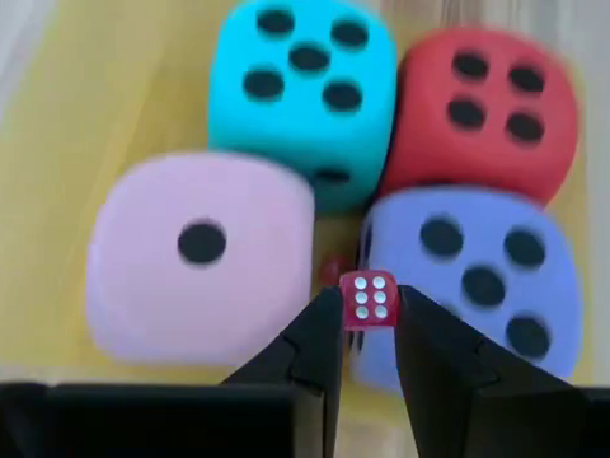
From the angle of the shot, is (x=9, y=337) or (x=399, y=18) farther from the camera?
(x=399, y=18)

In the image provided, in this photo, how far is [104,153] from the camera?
246 millimetres

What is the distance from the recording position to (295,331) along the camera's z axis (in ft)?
0.250

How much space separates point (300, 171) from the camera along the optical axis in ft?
0.592

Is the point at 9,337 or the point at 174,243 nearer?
the point at 174,243

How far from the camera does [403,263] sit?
0.489 feet

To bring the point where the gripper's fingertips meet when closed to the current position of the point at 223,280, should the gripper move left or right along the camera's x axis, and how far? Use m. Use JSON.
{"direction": "left", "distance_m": 0.045}

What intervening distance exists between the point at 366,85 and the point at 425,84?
2.6cm

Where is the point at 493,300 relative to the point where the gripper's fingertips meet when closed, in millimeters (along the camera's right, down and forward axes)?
(51, 7, 37)

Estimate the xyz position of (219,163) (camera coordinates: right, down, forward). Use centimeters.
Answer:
(-3.2, -2.5, 15.9)

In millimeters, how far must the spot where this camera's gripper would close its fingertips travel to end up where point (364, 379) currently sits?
68

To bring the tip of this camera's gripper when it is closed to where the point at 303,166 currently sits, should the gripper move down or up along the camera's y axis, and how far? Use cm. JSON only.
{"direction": "up", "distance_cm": 4.6}

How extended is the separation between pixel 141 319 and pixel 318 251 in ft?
0.361

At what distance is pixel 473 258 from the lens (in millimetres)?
149

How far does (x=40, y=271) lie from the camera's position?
22.5 centimetres

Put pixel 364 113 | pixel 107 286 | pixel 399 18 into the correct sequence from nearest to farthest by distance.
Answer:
pixel 107 286 → pixel 364 113 → pixel 399 18

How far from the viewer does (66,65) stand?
264 mm

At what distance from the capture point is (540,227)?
155 mm

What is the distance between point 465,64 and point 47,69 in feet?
0.805

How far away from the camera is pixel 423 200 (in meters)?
0.158

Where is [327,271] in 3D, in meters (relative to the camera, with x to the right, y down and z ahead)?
(0.013, 0.023, 0.226)

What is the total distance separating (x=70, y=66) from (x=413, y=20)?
0.228m

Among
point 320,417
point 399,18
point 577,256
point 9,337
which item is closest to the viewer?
point 320,417

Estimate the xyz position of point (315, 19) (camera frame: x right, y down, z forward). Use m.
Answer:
(0.005, -0.092, 0.181)

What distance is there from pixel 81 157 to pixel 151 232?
12.9 cm

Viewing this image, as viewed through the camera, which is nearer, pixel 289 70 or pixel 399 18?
pixel 289 70

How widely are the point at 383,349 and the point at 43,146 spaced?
224 mm
